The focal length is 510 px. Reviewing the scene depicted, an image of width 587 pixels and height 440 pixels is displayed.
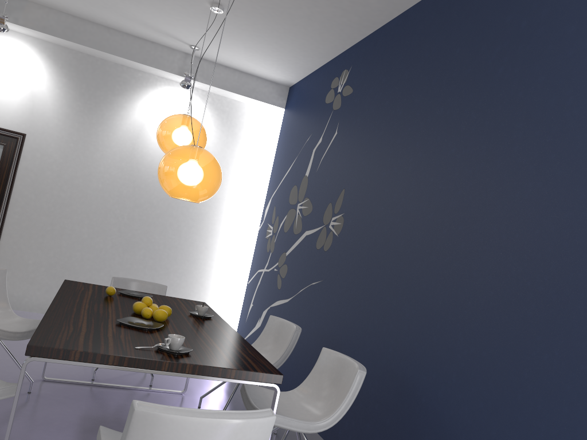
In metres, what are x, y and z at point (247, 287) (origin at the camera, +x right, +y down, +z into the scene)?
(-0.59, 0.88, 6.61)

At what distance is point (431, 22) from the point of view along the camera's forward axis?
3768 mm

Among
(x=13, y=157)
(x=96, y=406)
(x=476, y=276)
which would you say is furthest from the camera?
(x=13, y=157)

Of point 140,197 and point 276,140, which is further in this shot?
point 276,140

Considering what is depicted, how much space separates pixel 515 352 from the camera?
2.40 m

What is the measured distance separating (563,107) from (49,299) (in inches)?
229

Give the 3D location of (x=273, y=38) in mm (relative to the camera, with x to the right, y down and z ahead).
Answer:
(-214, -1904, 5334)

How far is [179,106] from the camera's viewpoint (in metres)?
6.63

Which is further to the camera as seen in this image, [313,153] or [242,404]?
[313,153]

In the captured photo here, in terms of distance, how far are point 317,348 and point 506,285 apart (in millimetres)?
2137

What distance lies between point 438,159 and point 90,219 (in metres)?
4.58

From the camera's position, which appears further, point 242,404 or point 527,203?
point 242,404

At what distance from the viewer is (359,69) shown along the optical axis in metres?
4.80

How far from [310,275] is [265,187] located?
2514 millimetres

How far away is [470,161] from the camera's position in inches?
119

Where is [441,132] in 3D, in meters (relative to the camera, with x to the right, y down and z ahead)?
(0.97, -0.58, 3.35)

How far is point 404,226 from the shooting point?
3506 mm

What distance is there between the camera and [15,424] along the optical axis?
10.1ft

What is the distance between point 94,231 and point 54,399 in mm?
3047

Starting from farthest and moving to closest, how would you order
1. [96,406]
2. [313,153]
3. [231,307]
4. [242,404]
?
[231,307], [313,153], [242,404], [96,406]

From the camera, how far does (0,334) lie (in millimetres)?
3194

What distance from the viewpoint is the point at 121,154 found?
6.39m

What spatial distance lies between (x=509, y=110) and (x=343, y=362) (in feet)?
5.73
